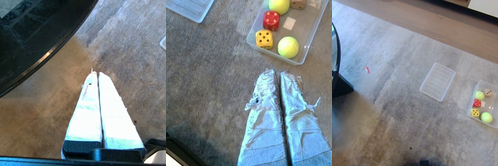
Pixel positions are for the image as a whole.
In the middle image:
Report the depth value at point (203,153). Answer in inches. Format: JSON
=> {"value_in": 24.5}
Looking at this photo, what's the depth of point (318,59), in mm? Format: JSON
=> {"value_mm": 625}
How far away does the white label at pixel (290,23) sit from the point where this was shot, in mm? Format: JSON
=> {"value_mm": 647}
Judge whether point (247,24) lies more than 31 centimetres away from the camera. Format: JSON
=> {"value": true}
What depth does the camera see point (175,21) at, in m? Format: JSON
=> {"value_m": 0.691}
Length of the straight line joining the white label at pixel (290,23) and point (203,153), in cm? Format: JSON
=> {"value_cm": 51.4}
